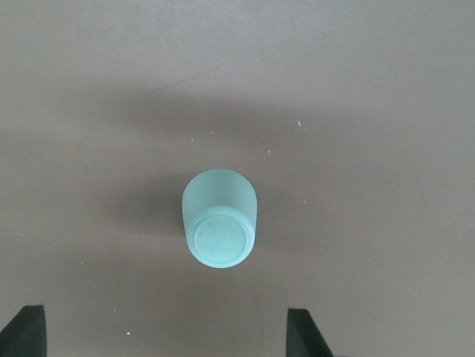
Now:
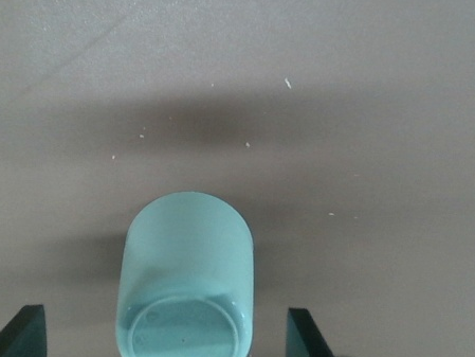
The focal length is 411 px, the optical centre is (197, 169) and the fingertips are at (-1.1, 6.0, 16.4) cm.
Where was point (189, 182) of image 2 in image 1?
[229, 165]
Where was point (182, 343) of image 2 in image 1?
[220, 239]
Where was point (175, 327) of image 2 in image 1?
[218, 231]
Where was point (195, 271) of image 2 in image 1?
[233, 206]
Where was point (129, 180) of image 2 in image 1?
[196, 155]
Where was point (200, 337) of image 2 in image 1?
[230, 238]
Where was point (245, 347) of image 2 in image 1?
[249, 248]
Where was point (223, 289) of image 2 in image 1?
[245, 218]
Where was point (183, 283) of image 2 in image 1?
[227, 211]
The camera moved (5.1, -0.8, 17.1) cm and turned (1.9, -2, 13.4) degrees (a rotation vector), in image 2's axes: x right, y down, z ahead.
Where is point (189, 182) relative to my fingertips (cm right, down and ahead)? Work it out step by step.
In image 1: (229, 165)
Lens distortion: small
Without the rotation = (229, 165) rotated by (-1.9, 2, -13.4) degrees = (243, 170)
Disparity in x = 243 - 189 = 54 px
Pixels from centre = 243 - 197 = 46 px
Depth = (focal length * move right - pixels from centre * move ahead) / disparity = (411 * 5.1 - 46 * 17.1) / 54 = (2096.1 - 786.6) / 54 = 1309.5 / 54 = 24.2 cm
Right of the camera = (x - centre x) * depth / focal length = (189 - 197) * 24.2 / 411 = -0.5 cm
Down from the camera = (y - centre y) * depth / focal length = (182 - 169) * 24.2 / 411 = 0.8 cm
Offset = (right, down, depth) - fingertips = (-0.5, 0.8, 24.2) - (-1.1, 6.0, 16.4) = (0.6, -5.2, 7.8) cm
If I closed now, would that point be between the fingertips? no
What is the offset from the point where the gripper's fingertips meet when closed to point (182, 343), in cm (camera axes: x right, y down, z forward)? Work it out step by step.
In image 1: (220, 239)
Lens distortion: small
Without the rotation = (220, 239) rotated by (-1.9, 2, -13.4) degrees = (252, 244)
Disparity in y = 244 - 343 = -99 px
Pixels from centre = 244 - 169 = 75 px
Depth = (focal length * move down - pixels from centre * move ahead) / disparity = (411 * (-0.8) - 75 * 17.1) / (-99) = (-328.8 - 1282.5) / (-99) = -1611.3 / (-99) = 16.3 cm
Right of the camera = (x - centre x) * depth / focal length = (182 - 197) * 16.3 / 411 = -0.6 cm
Down from the camera = (y - centre y) * depth / focal length = (343 - 169) * 16.3 / 411 = 6.9 cm
Offset = (right, down, depth) - fingertips = (-0.6, 6.9, 16.3) - (-1.1, 6.0, 16.4) = (0.5, 0.9, -0.1) cm
If I closed now, would that point be between the fingertips? yes
